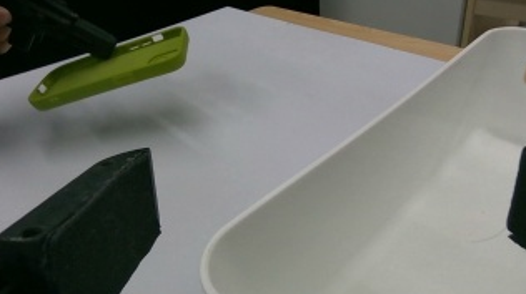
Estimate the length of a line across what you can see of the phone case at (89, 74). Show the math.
Physical size: about 15.9 cm
Edge pixels: (30, 93), (187, 44)
Apparent size = sqrt((187 - 30)^2 + (93 - 44)^2) = 164 px
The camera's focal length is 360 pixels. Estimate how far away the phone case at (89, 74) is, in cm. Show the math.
Depth = focal length * physical size / apparent size = 360 * 15.9 / 164 = 34.9 cm
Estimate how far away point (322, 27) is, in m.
0.635
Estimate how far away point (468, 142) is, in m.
0.299
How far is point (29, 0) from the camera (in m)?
0.340
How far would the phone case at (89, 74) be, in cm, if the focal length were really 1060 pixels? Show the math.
Depth = focal length * physical size / apparent size = 1060 * 15.9 / 164 = 102.8 cm
